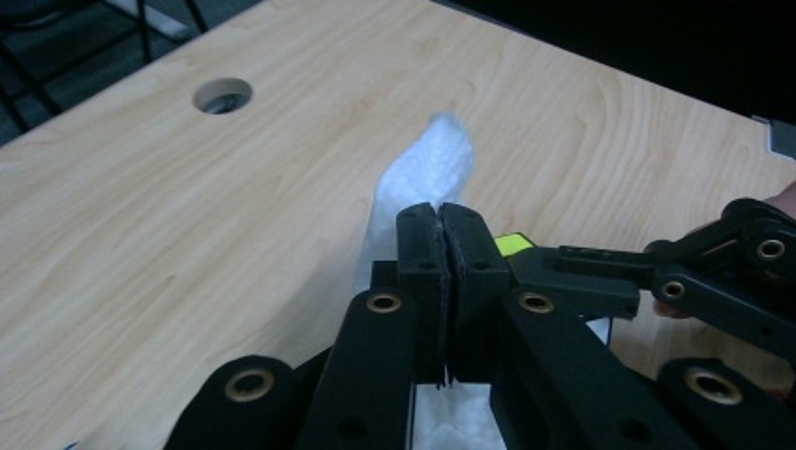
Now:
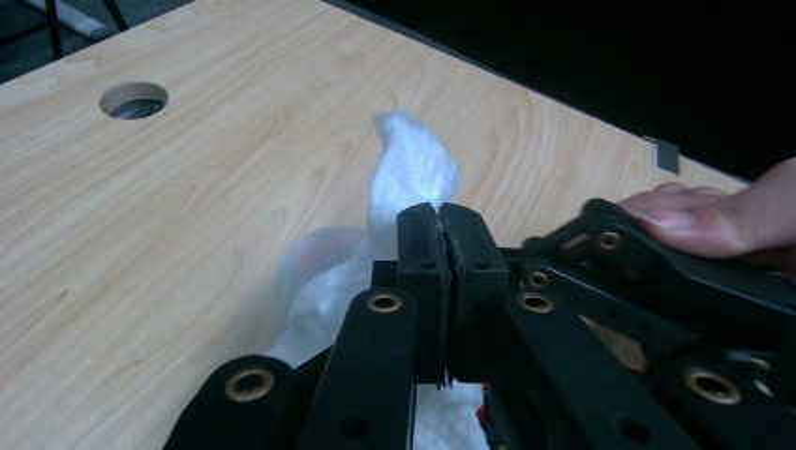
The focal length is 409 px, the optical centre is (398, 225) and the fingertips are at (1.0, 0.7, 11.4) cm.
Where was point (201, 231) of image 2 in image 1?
[289, 220]
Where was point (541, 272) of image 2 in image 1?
[678, 282]
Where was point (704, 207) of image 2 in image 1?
out of view
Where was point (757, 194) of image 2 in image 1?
out of view
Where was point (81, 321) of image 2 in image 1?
[186, 304]
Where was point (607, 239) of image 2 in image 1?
[767, 247]
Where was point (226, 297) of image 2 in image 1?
[313, 285]
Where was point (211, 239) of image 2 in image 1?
[297, 228]
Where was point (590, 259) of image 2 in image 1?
[737, 268]
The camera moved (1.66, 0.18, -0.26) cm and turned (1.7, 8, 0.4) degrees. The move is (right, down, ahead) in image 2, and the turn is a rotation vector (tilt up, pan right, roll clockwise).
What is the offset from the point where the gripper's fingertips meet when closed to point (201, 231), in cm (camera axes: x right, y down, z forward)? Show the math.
In image 1: (289, 220)
Lens distortion: small
Corrected for the turn = (289, 220) rotated by (-1.7, -8, -0.4) degrees = (225, 233)
Parallax in x = 225 - 201 = 24 px
Pixels from centre = 225 - 398 = -173 px
Depth = (focal length * move right - pixels from centre * move ahead) / parallax = (409 * 1.66 - (-173) * (-0.26)) / 24 = (678.94 - 44.98) / 24 = 633.96 / 24 = 26.4 cm
Right of the camera = (x - centre x) * depth / focal length = (201 - 398) * 26.4 / 409 = -12.7 cm
Down from the camera = (y - centre y) * depth / focal length = (231 - 225) * 26.4 / 409 = 0.4 cm
Offset = (right, down, depth) - fingertips = (-12.7, 0.4, 26.4) - (1.0, 0.7, 11.4) = (-13.7, -0.3, 15.0) cm
Between the fingers? no
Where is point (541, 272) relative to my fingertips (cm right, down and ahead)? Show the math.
In image 1: (678, 282)
Lens distortion: small
Corrected for the turn = (678, 282) rotated by (-1.7, -8, -0.4) degrees = (602, 288)
Parallax in x = 602 - 541 = 61 px
Pixels from centre = 602 - 398 = 204 px
Depth = (focal length * move right - pixels from centre * move ahead) / parallax = (409 * 1.66 - 204 * (-0.26)) / 61 = (678.94 - (-53.04)) / 61 = 731.98 / 61 = 12.0 cm
Right of the camera = (x - centre x) * depth / focal length = (541 - 398) * 12.0 / 409 = 4.2 cm
Down from the camera = (y - centre y) * depth / focal length = (272 - 225) * 12.0 / 409 = 1.4 cm
Offset = (right, down, depth) - fingertips = (4.2, 1.4, 12.0) - (1.0, 0.7, 11.4) = (3.2, 0.7, 0.6) cm
Between the fingers? maybe
